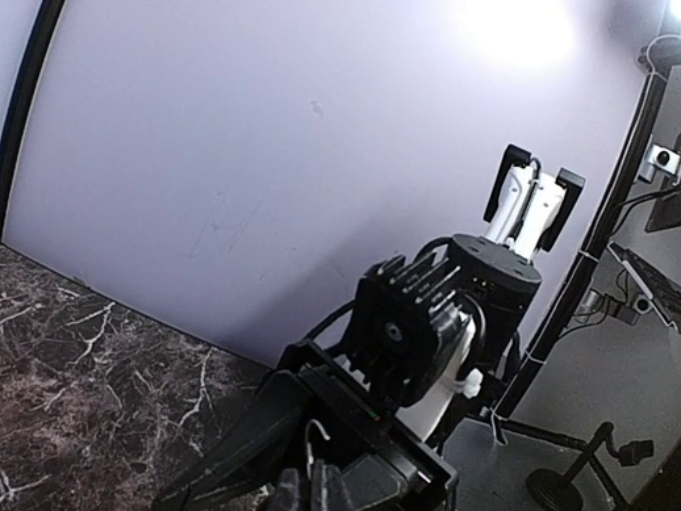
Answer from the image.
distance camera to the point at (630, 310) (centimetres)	77.3
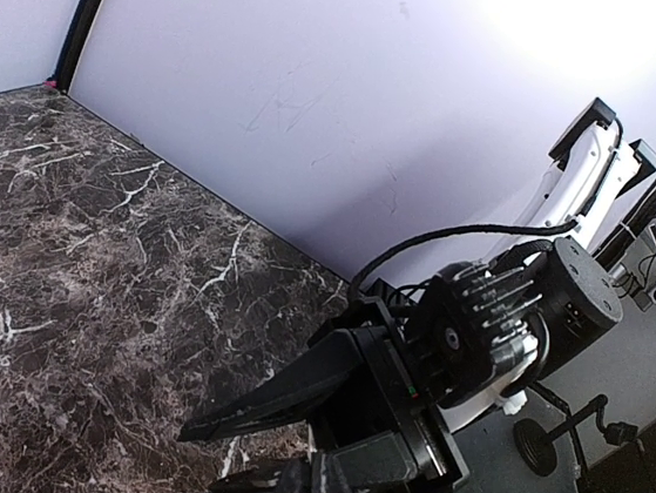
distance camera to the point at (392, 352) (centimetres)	17.4
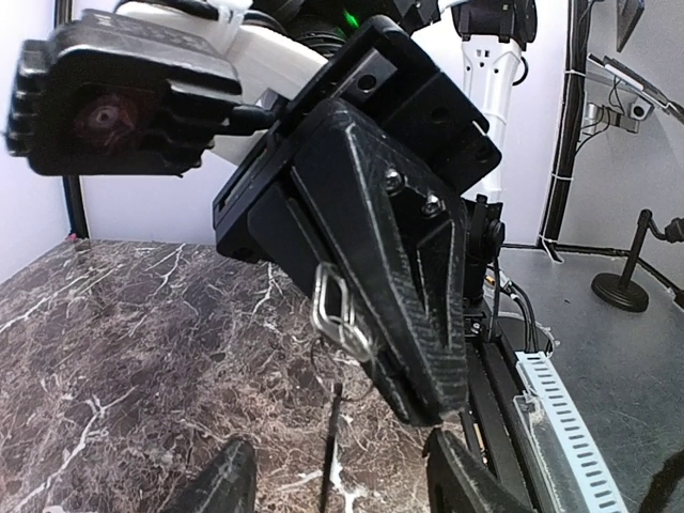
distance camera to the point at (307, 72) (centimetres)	10.8
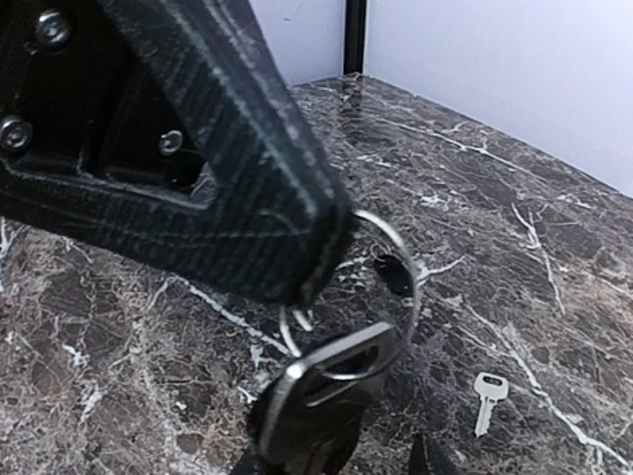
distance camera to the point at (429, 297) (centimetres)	36.7
